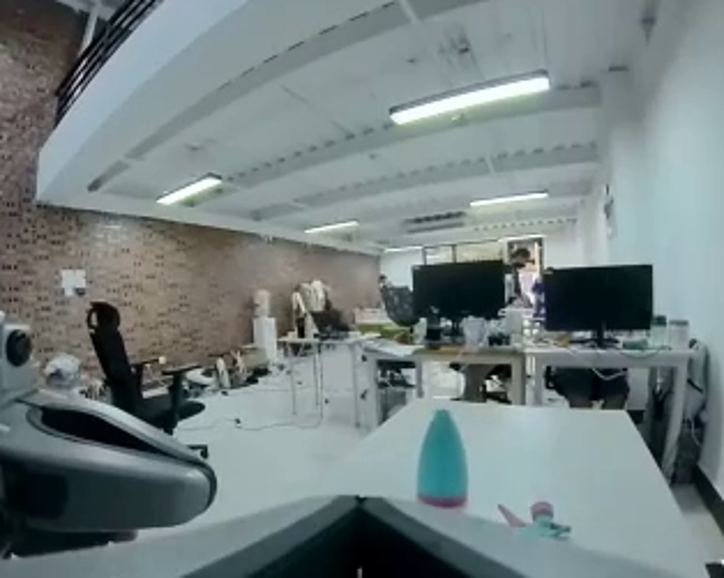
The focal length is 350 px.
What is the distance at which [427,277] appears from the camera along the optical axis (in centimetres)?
223.4

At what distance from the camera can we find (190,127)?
2.835m

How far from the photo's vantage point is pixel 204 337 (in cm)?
508.0

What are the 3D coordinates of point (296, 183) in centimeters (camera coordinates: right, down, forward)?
(-95.1, -155.3, 498.7)

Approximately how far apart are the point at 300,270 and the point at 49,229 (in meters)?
3.794

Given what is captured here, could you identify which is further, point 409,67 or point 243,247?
point 243,247

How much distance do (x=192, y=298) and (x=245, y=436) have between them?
121.69 inches

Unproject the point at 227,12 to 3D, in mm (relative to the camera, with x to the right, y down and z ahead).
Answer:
(-650, -1365, 1432)

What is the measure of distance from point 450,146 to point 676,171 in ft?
8.978

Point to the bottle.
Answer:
[441,461]

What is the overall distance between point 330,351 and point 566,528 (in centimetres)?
526.4

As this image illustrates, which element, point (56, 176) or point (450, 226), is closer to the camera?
point (56, 176)

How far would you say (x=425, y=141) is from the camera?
13.043 ft

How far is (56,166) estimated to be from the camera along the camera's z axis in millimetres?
2720

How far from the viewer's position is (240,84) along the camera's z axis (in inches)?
96.97

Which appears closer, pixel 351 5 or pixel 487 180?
pixel 351 5

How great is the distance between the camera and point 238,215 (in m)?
5.879

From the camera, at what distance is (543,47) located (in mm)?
2221
